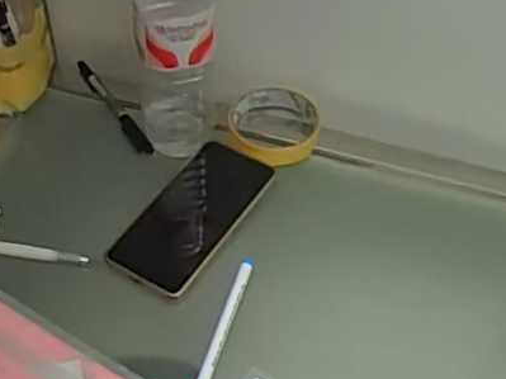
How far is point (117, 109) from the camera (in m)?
0.685
